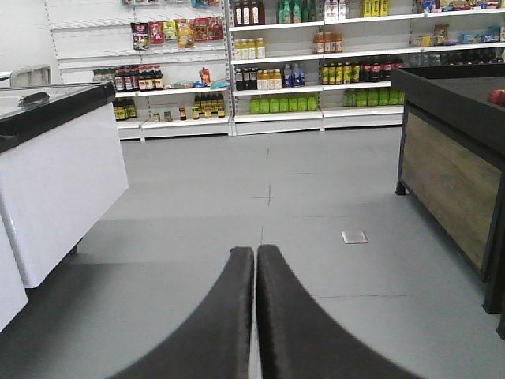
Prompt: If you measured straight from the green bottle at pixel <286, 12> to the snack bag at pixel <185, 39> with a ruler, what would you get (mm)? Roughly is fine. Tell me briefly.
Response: Approximately 1074 mm.

